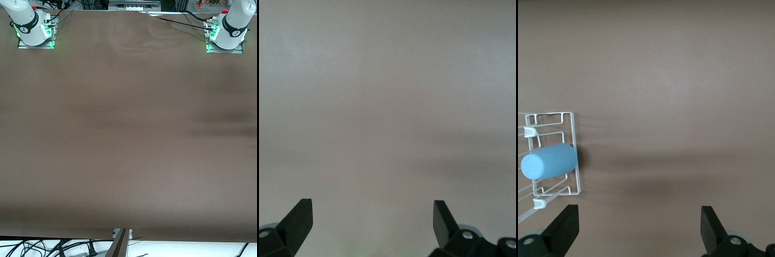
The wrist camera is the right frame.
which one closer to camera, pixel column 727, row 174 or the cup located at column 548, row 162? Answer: The cup located at column 548, row 162 sits closer.
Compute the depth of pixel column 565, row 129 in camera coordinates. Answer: Pixel column 565, row 129 sits about 57.5 cm away.
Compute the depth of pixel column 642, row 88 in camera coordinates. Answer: Approximately 54.2 cm.
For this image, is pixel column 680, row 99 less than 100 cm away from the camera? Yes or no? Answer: yes
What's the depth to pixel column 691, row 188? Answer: About 54.6 cm from the camera.
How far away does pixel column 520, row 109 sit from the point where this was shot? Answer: About 58.8 cm.
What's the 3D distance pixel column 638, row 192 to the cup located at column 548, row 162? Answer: It comes to 24.6 cm.
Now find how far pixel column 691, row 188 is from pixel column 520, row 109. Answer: roughly 51.8 cm
